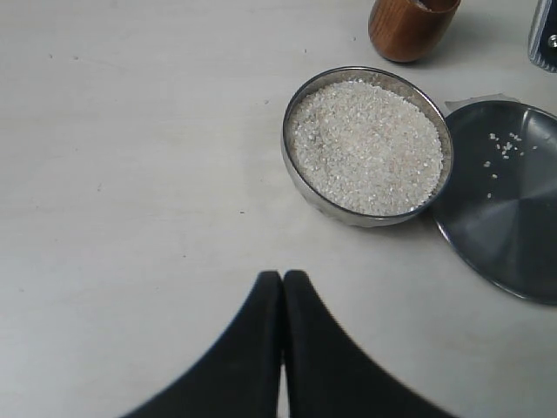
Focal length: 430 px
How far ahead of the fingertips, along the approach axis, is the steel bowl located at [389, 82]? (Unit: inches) Roughly 10.9 in
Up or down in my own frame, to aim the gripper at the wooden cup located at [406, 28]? Up
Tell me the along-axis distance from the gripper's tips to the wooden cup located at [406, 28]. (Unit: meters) Roughly 0.331 m
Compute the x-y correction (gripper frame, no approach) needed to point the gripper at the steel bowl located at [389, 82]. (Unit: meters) Right by 0.095 m; up by 0.029 m
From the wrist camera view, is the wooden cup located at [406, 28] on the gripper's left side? No
